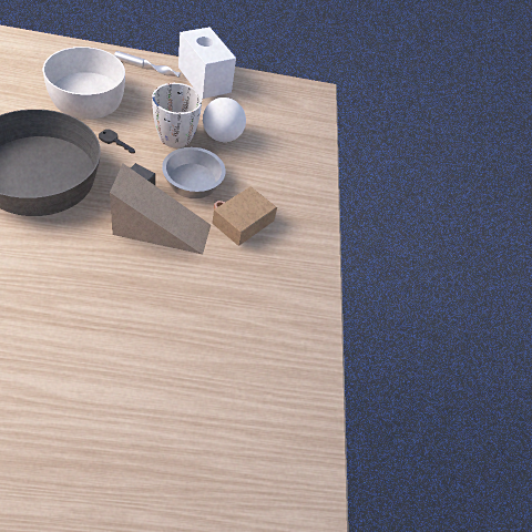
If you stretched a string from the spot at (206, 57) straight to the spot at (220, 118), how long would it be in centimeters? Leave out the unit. 10.9
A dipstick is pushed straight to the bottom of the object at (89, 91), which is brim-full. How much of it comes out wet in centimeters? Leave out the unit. 3.4
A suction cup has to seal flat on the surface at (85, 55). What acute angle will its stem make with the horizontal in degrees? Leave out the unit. 3
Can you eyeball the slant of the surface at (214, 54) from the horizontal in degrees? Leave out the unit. 0
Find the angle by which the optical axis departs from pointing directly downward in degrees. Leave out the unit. 38
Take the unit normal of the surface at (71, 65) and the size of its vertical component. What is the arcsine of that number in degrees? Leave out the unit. 9
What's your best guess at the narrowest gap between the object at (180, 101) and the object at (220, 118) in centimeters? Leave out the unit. 0.6
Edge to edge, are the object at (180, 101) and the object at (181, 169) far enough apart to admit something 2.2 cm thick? No
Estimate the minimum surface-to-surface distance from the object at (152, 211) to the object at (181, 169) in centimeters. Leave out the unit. 2.5
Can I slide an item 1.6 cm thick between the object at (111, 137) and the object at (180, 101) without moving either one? Yes
